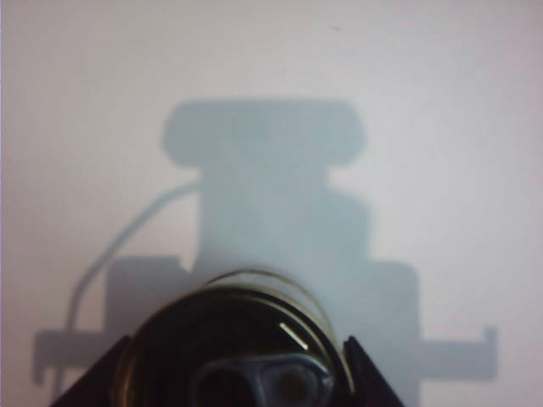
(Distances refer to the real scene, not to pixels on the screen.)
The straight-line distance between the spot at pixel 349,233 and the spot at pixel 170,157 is 8.2 cm.
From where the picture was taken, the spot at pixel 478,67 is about 16.1 cm away.
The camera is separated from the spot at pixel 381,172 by 15.9 cm.
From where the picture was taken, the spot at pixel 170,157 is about 16.5 cm away.
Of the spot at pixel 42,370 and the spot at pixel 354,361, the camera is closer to the spot at pixel 354,361.
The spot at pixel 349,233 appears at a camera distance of 15.7 cm.
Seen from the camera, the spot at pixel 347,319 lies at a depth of 15.4 cm.
